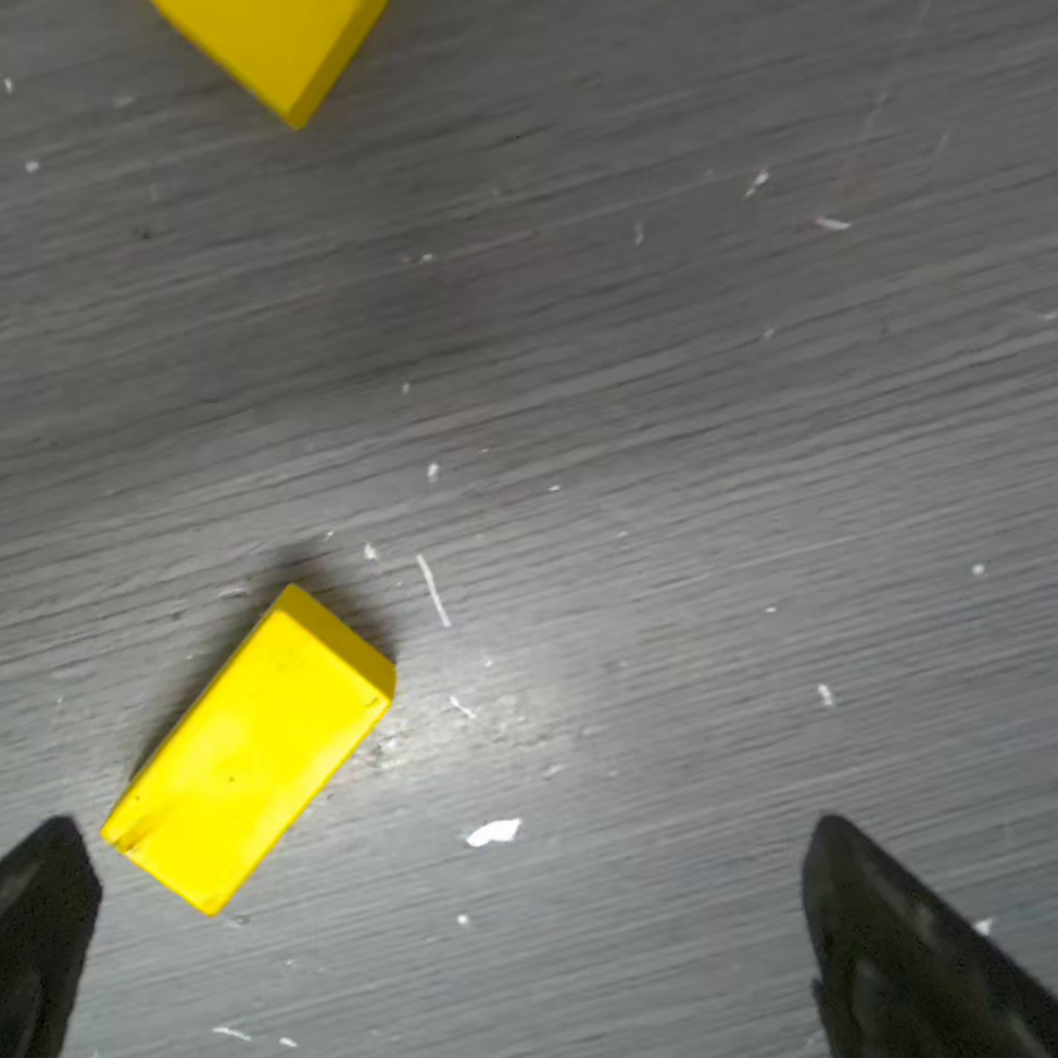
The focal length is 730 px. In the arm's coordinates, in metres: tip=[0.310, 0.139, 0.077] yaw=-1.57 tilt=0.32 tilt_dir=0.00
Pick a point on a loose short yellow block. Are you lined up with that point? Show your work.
Loose short yellow block: at (251, 752)
Going straight down, the gripper lands at: (469, 638)
Error right in the picture ≈ -0.044 m
Error up in the picture ≈ -0.016 m
Picture right, in the arm's axes = (cos(yaw), sin(yaw)) = (cos(-1.57), sin(-1.57)) = (0.001, -1.000)
Picture up, in the arm's axes = (-sin(yaw), cos(yaw)) = (1.000, 0.001)
Move = error right · picture right + error up · picture up = -0.044 · (0.001, -1.000) + (-0.016) · (1.000, 0.001) = (-0.016, 0.044) m
Target = tip + move = (0.310, 0.139) + (-0.016, 0.044) = (0.294, 0.183) m
Length of the move = √((-0.016)² + 0.044²) = 0.047 m
Lined up (within 0.02 m)? 0.047 ≥ 0.02, so no
